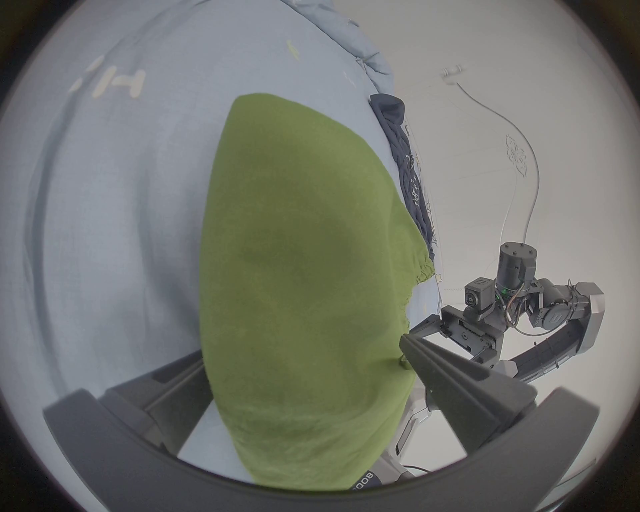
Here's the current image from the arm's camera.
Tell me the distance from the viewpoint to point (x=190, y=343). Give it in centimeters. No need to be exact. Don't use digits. six centimetres
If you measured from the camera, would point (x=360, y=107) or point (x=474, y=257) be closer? point (x=360, y=107)
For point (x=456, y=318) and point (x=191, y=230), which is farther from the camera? point (x=456, y=318)
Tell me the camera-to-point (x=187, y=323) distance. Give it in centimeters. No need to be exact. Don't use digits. six centimetres
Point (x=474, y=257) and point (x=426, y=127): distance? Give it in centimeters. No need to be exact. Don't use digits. seventy-six centimetres
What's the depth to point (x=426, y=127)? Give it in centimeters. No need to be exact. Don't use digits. seventy-five centimetres
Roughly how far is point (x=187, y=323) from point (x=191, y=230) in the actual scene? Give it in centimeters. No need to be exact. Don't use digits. four centimetres
